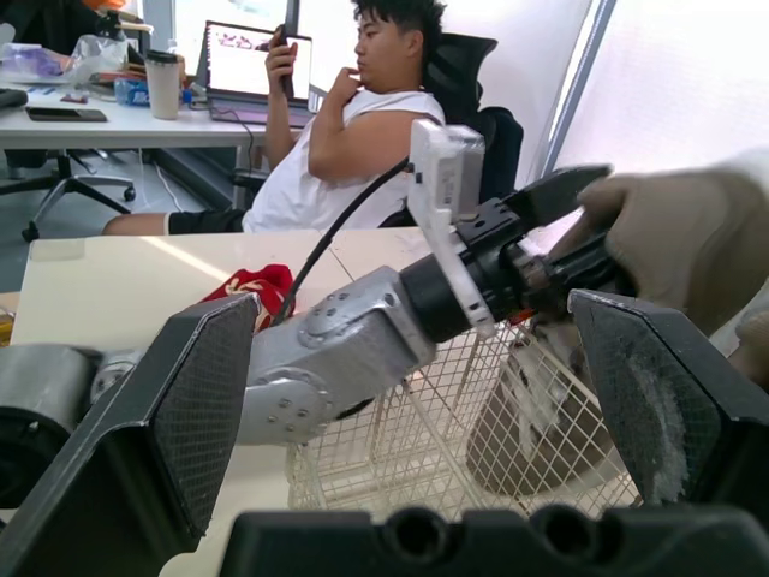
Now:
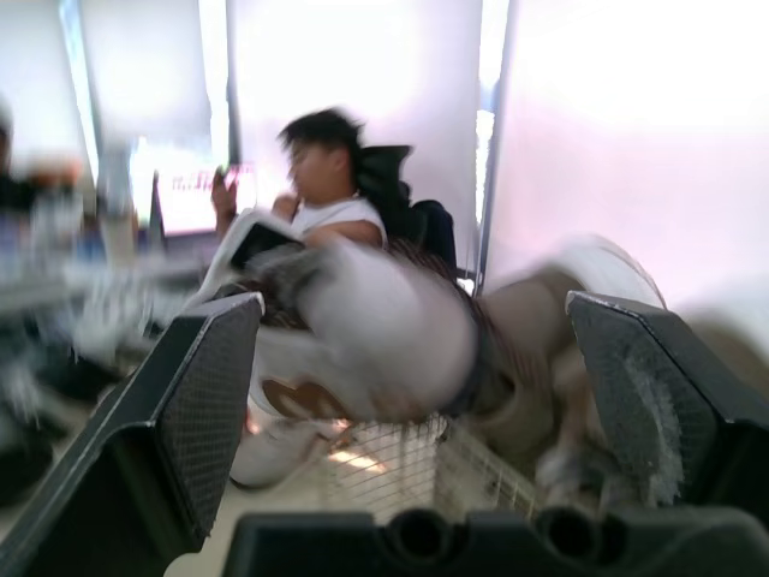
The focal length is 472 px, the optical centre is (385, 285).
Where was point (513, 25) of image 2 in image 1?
out of view
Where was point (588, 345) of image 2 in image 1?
on the gripper
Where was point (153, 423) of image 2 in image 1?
on the gripper
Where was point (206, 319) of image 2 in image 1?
on the gripper
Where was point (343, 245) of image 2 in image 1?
moved
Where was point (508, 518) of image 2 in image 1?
on the gripper
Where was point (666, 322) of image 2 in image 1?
on the gripper
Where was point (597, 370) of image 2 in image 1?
on the gripper
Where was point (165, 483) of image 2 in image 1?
on the gripper
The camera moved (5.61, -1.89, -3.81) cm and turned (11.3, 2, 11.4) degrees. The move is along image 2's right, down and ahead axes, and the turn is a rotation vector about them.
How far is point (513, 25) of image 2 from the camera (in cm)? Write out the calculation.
Match in image 1: out of view, so can't triangulate
Depth by eye ≈ 105.4 cm
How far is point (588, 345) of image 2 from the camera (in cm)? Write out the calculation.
Match in image 1: it moves with the camera, so can't triangulate
Depth by eye ≈ 9.6 cm
